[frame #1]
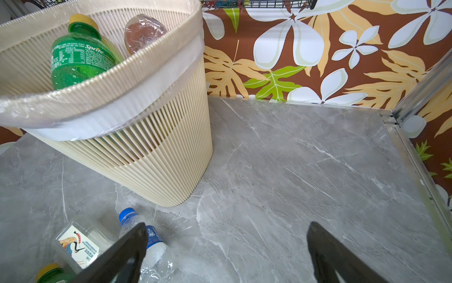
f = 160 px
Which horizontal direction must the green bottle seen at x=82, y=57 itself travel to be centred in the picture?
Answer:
right
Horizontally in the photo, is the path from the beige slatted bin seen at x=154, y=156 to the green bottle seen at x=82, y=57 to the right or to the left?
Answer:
left
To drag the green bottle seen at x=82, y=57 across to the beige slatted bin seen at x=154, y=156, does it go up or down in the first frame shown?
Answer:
down
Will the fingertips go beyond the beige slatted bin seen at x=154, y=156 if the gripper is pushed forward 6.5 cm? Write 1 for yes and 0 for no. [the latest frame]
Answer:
0
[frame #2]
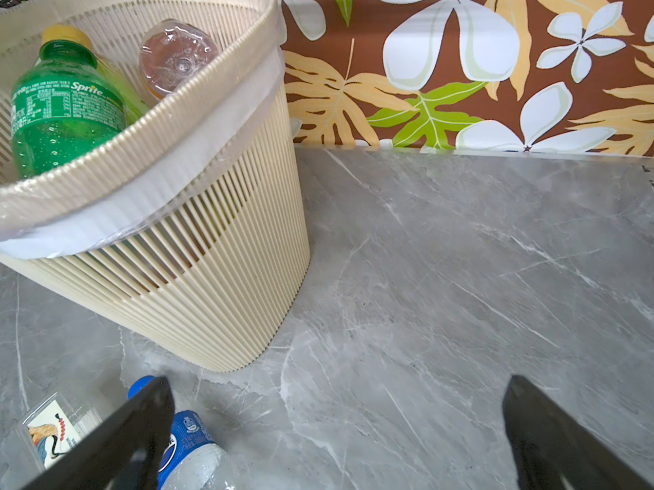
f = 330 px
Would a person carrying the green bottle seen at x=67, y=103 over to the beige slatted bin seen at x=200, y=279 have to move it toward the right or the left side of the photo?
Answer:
right
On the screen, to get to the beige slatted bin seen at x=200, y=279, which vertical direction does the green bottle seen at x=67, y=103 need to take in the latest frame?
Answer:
down
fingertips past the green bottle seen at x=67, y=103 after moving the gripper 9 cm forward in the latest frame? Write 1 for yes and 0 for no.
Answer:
0
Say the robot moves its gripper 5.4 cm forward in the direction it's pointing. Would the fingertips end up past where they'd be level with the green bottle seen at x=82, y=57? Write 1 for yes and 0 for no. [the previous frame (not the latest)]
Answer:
0
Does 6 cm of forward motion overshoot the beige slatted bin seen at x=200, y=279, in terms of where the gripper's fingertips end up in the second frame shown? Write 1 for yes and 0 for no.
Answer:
0
